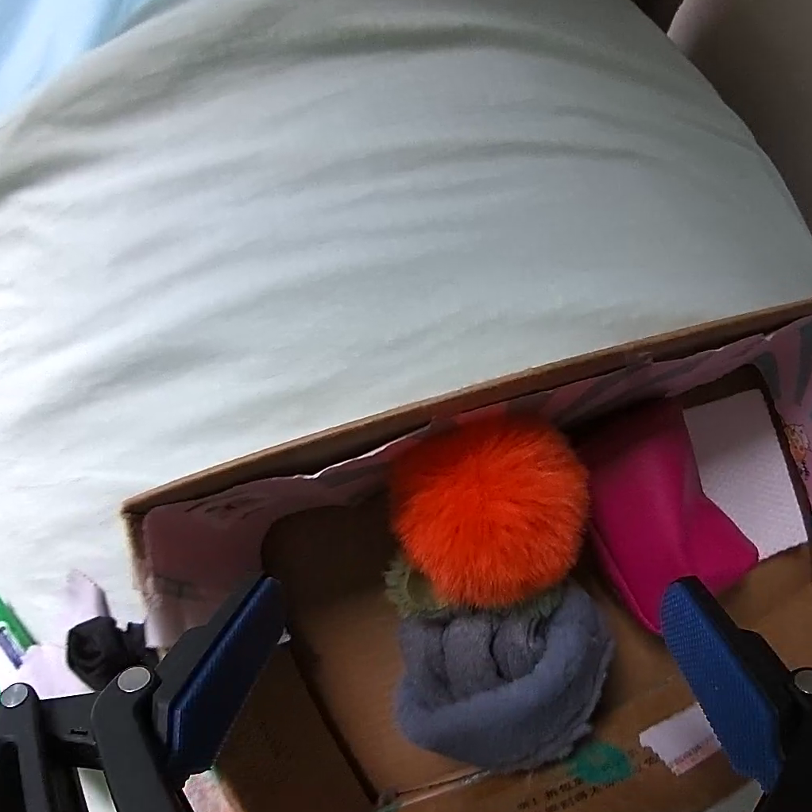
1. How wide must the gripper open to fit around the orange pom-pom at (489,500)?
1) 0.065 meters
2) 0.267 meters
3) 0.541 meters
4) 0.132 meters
1)
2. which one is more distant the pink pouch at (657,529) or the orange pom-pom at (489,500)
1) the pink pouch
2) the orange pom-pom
1)
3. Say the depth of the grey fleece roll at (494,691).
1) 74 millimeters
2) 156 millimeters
2)
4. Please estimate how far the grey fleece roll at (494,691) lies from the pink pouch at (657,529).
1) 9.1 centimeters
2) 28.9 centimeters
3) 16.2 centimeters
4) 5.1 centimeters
1)
